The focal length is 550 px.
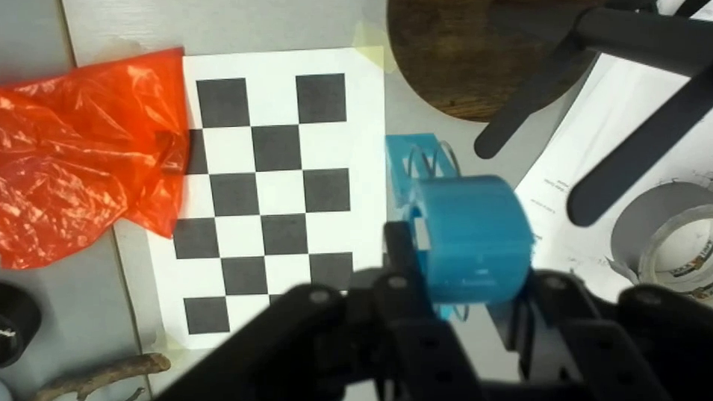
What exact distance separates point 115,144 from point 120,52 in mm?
73

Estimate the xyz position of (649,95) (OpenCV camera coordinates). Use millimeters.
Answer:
(237, -85, 450)

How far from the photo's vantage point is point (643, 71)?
0.441 meters

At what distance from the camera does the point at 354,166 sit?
1.531 ft

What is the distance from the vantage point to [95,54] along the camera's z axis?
42.5cm

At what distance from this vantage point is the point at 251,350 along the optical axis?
0.103 m

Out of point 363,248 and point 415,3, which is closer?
point 415,3

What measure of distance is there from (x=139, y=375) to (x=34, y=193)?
0.201 m

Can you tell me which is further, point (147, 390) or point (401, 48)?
point (147, 390)

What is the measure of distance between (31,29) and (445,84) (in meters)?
0.323

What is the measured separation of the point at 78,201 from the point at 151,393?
0.219m

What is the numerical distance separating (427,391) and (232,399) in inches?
1.26

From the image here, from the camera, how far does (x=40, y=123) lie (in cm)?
41.5

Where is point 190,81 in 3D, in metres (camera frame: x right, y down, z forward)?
(-0.134, -0.096, 0.435)

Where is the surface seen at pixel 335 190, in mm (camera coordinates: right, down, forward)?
(-18, -9, 474)

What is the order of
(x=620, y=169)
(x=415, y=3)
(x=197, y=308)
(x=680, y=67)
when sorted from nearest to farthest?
(x=620, y=169) < (x=680, y=67) < (x=415, y=3) < (x=197, y=308)

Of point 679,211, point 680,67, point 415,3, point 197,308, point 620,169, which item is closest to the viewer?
point 620,169

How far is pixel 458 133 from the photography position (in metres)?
0.460

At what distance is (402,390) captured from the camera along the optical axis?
9.1 centimetres

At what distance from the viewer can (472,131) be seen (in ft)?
1.508

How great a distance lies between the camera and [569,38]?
0.254 m

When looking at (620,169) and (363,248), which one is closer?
(620,169)

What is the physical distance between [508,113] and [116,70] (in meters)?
0.308
